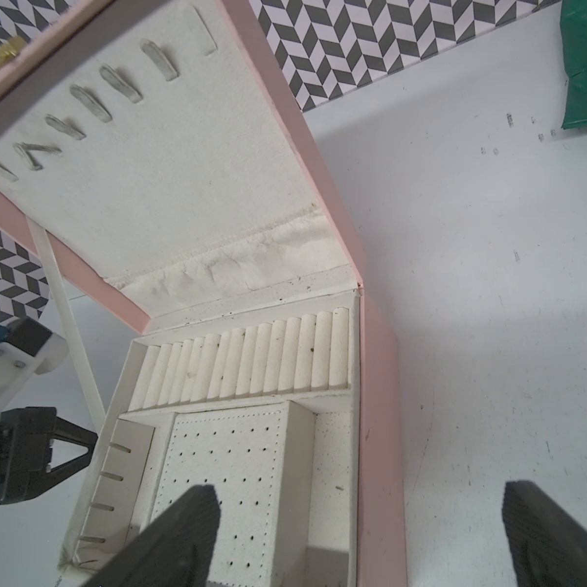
Question: If a right-to-left scan line sweeps across the photo, does it pass the gripper after or before the gold clasp at (13,45)?
Answer: before

Question: Gust hitting the box at (134,141) on its outward-facing side: would it move right or left in the photo?
Answer: right

